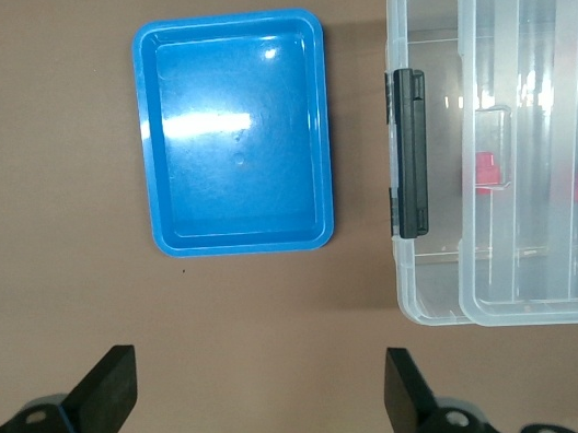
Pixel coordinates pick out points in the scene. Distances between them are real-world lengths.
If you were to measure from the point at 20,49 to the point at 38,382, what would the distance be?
0.52 meters

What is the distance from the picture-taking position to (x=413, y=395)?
11.8cm

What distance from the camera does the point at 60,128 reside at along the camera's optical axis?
24.61 inches

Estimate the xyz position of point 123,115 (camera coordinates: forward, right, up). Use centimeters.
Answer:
(61.9, -24.4, 14.9)

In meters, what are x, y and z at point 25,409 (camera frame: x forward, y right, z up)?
(0.106, -0.067, -0.049)

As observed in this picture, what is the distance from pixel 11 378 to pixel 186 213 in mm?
409

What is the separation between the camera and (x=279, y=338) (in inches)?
26.18

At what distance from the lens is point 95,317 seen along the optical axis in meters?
0.67

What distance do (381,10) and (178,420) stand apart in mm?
702

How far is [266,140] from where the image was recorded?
61.8cm

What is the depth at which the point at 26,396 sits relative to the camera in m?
0.69

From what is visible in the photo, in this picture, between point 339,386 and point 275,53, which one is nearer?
point 275,53

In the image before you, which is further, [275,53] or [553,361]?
[553,361]

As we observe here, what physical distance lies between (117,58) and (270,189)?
29.2cm

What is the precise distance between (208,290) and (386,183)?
1.035 feet

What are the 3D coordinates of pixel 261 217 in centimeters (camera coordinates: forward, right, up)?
(63.7, -4.2, -0.1)

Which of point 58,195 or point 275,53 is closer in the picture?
point 275,53

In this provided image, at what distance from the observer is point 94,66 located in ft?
2.00

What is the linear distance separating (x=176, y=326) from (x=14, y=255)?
277 millimetres

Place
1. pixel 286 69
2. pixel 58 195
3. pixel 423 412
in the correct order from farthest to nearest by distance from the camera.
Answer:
pixel 58 195, pixel 286 69, pixel 423 412

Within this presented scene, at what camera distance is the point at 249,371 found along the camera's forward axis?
26.58 inches

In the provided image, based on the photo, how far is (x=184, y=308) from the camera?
662 millimetres

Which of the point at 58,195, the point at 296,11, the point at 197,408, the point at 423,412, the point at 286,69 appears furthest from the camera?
the point at 197,408
